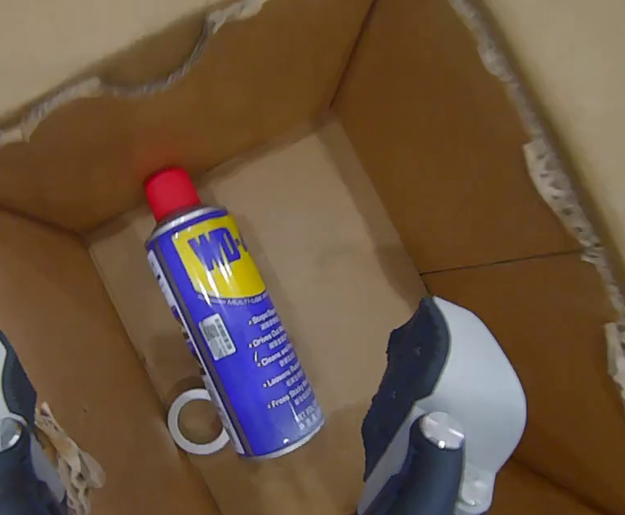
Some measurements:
Question: Which lies at a shorter distance from the camera: the spot at (609,6) or the spot at (357,214)? Reply in plain English.
Answer: The spot at (609,6) is in front.

Question: Could you check which is nearer to the camera, the spot at (592,147) or the spot at (360,97)? Reply in plain English.
Answer: The spot at (592,147) is closer to the camera.

Question: What's the range from the camera to the spot at (307,272)? Use metres. Reply in plain English.
Answer: Approximately 0.30 metres.

Question: What depth does the camera see the spot at (107,431) at? Use metres. Reply in plain English.
Answer: Looks like 0.18 metres.

